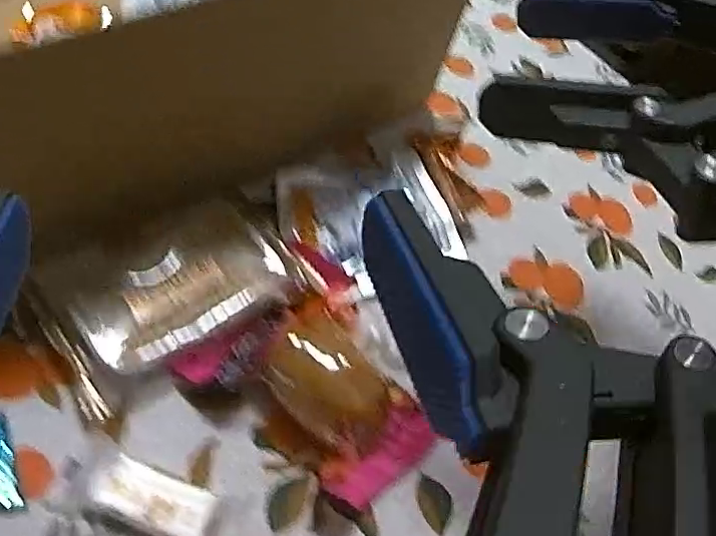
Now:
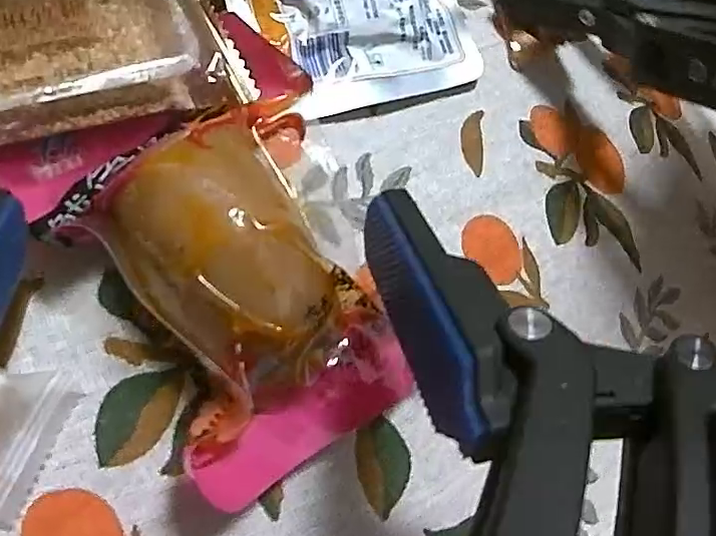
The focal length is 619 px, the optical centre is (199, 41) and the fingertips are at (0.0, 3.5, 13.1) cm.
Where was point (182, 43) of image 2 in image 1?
[275, 268]
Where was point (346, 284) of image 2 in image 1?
[394, 386]
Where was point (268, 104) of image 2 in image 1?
[333, 294]
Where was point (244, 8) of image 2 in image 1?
[302, 235]
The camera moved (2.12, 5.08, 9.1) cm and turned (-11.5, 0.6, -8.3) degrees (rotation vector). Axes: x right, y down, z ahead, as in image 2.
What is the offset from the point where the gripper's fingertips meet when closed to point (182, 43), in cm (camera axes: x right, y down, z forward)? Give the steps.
Match in image 1: (275, 268)
Lens distortion: too large to triangulate
Estimated depth ≈ 15.1 cm
Right of the camera = (x − centre x) × depth / focal length = (182 − 199) × 15.1 / 619 = -0.4 cm
Down from the camera = (y − centre y) × depth / focal length = (43 − 41) × 15.1 / 619 = 0.0 cm
Offset = (right, down, depth) − fingertips = (-0.4, 0.0, 15.1) − (0.0, 3.5, 13.1) = (-0.4, -3.5, 2.0) cm
Would the fingertips close on that exact spot? no
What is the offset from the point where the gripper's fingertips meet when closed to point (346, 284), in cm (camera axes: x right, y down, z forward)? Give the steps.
Match in image 1: (394, 386)
Lens distortion: too large to triangulate
Estimated depth ≈ 11.5 cm
Right of the camera ≈ 3.0 cm
Down from the camera ≈ 4.9 cm
Offset = (right, down, depth) − fingertips = (3.0, 4.9, 11.5) − (0.0, 3.5, 13.1) = (3.0, 1.4, -1.6) cm
Would the fingertips close on that exact spot? maybe
